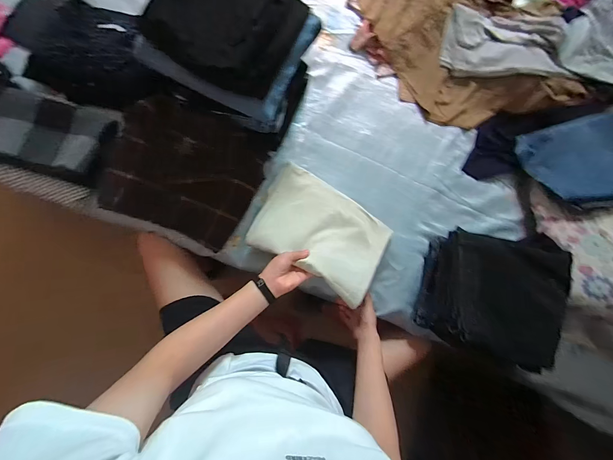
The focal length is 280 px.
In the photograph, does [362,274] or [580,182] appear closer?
[362,274]

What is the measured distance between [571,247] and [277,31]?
76.9 cm

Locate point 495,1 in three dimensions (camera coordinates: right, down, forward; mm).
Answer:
(540, -652, 793)

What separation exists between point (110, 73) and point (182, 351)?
1.834 ft

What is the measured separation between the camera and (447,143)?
752 millimetres

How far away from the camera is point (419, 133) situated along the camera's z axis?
0.750 m

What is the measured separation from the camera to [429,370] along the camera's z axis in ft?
2.933

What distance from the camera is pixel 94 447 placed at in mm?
202

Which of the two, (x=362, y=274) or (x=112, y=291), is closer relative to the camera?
(x=362, y=274)

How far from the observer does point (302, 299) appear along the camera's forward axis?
3.437ft

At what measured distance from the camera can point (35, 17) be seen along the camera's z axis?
54.1 cm

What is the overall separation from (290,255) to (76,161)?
45.3 cm

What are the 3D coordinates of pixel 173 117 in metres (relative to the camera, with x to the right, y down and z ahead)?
(-0.276, -0.233, 0.576)

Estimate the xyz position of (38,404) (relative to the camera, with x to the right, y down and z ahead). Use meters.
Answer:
(-0.208, 0.136, 0.216)

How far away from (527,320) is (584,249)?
196 mm

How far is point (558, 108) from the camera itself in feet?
2.366

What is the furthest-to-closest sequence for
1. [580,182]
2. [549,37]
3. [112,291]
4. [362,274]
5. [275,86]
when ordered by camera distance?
[112,291] > [549,37] > [580,182] > [362,274] > [275,86]

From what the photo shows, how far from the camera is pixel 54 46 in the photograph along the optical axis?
525 millimetres

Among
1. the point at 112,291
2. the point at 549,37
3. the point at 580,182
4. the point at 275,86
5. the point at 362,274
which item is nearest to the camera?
the point at 275,86

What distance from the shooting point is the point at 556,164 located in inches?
27.04

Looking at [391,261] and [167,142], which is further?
[391,261]

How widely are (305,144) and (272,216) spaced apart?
21.0 centimetres

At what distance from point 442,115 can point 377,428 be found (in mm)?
757
